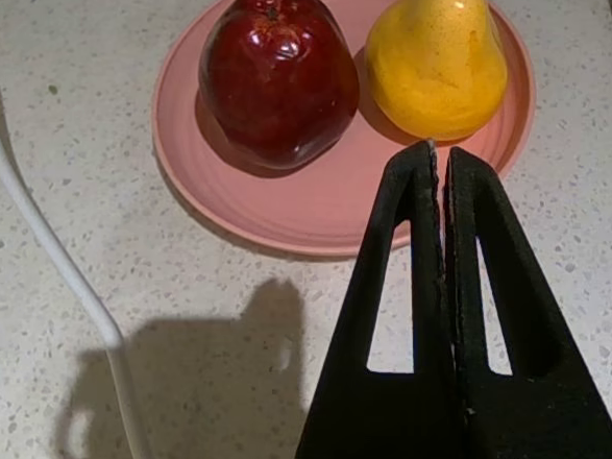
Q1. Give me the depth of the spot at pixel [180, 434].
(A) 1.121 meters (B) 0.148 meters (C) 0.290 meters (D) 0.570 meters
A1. C

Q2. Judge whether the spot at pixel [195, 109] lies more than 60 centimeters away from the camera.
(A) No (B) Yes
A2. A

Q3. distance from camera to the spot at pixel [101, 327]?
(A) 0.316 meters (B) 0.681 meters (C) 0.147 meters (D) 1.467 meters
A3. A

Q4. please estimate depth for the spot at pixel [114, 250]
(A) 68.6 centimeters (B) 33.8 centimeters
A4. B

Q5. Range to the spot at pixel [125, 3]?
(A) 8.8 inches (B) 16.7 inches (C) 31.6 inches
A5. B

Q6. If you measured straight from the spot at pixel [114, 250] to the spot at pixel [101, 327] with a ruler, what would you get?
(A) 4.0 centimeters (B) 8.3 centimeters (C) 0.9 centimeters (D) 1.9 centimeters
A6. A

